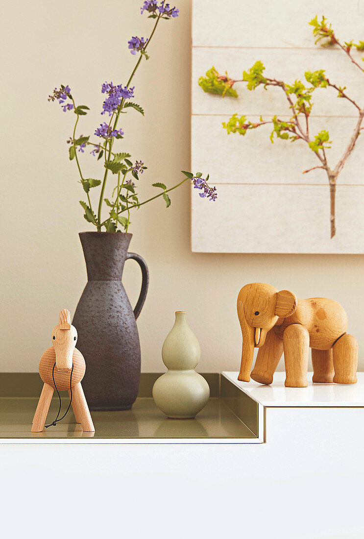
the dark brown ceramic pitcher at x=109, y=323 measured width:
75 millimeters
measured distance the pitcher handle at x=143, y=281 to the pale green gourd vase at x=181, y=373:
145 millimeters
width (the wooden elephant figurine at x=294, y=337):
150 millimeters
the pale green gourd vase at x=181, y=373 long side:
122 millimeters
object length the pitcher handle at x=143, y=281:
81 millimeters
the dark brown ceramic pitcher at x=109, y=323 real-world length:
208 millimeters
